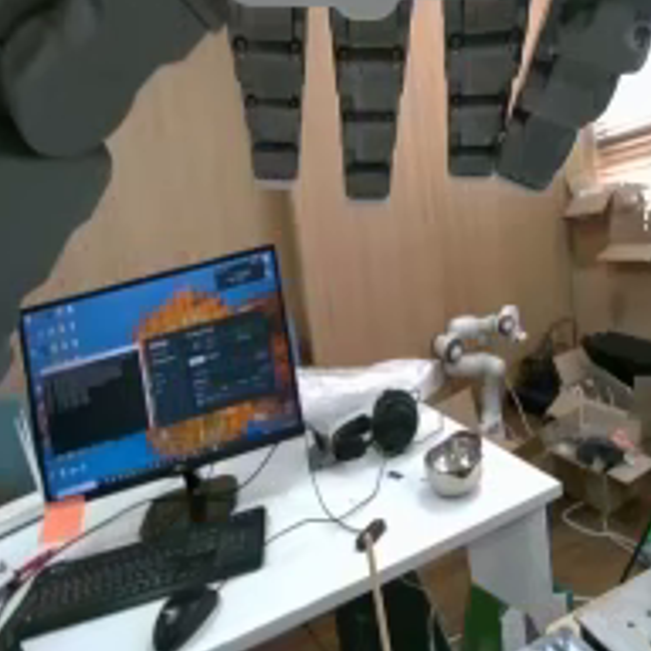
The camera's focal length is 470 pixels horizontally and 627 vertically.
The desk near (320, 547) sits 80.9cm from the camera.
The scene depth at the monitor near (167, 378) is 100.7cm.
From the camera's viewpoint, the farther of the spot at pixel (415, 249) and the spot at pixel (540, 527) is the spot at pixel (415, 249).
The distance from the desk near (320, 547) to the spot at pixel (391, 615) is 33.9cm.
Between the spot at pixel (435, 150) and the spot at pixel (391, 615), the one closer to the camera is the spot at pixel (391, 615).
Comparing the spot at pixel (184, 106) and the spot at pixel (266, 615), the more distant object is the spot at pixel (184, 106).
